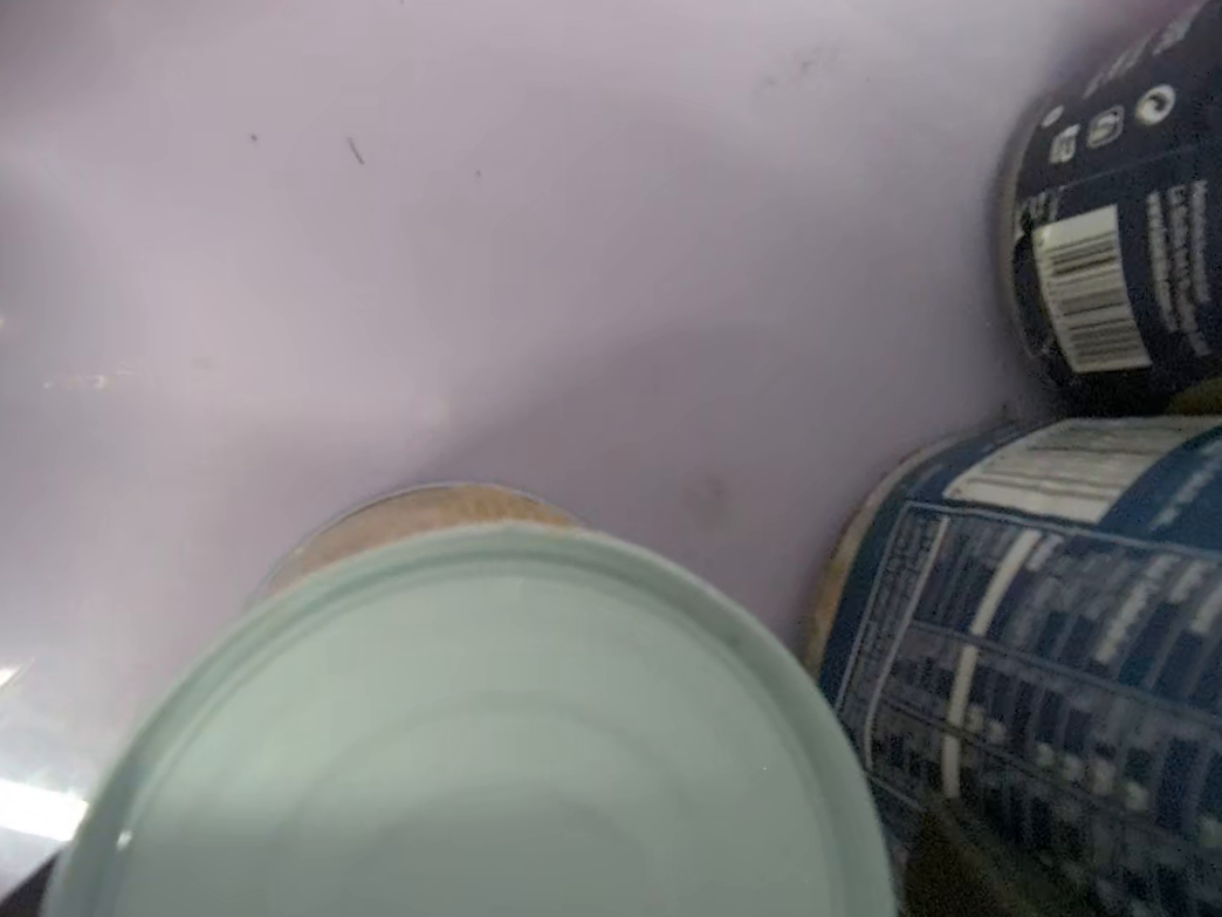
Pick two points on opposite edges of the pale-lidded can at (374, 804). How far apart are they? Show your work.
Physical size ~ 7.0 cm
Edge pixels: (95, 804), (873, 804)
Size in pixels = 873 - 95 = 778 px
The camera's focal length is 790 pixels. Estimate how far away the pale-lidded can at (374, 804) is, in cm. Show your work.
Distance = focal length * physical size / size in pixels = 790 * 7.0 / 778 = 7.1 cm
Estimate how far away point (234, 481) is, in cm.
12.4
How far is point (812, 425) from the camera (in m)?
0.139
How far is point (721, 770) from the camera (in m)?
0.073
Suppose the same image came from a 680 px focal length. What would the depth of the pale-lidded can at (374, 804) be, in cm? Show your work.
Distance = focal length * physical size / size in pixels = 680 * 7.0 / 778 = 6.1 cm
